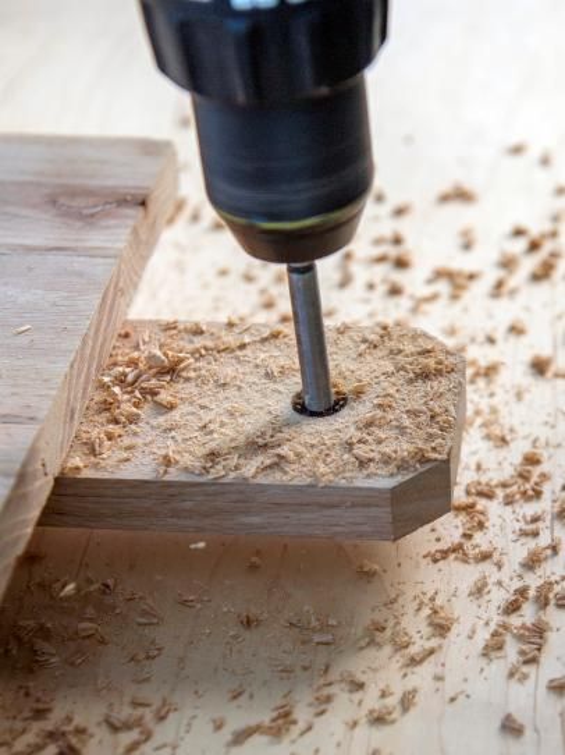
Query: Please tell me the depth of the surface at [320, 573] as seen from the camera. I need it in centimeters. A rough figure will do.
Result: 65
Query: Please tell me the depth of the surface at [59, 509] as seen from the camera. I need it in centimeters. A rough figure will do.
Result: 63
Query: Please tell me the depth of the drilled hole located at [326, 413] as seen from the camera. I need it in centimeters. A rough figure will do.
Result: 64
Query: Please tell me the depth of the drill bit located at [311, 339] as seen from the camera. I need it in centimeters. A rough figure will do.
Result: 63
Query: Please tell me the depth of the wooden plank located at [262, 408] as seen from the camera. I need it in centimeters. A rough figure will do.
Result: 65
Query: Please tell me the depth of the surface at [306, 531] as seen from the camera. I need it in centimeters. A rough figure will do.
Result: 63
